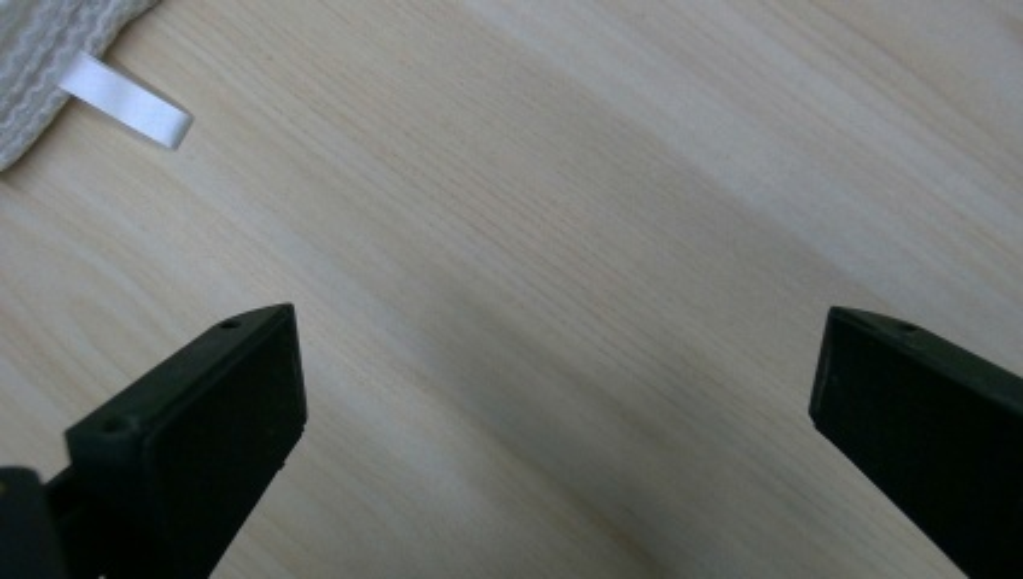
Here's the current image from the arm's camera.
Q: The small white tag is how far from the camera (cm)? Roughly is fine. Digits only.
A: 14
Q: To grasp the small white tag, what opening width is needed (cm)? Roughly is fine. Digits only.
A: 1
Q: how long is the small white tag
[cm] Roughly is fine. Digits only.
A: 3
